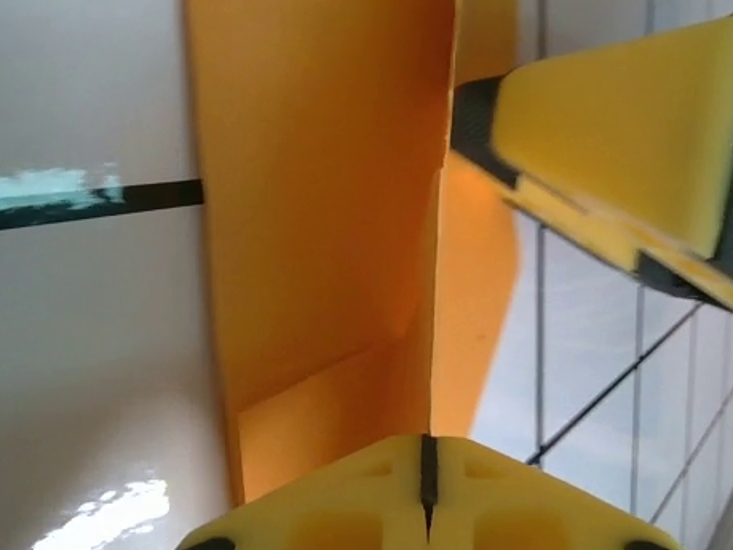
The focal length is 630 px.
Input: how far away is the surface at (556, 349) from the camera in this shot
(in meters)
Output: 0.213m
Input: what is distance of the surface at (655, 430) to the camera
(in meters)
Output: 0.317m
Input: Order the surface at (332, 35) and the surface at (578, 63) by distance to the camera: which is closest?
Output: the surface at (578, 63)
Input: Which one is more in the foreground, the surface at (103, 191) or the surface at (280, 272)?
Output: the surface at (103, 191)
Input: Find the depth of the surface at (126, 191). (in meters)
Output: 0.094m
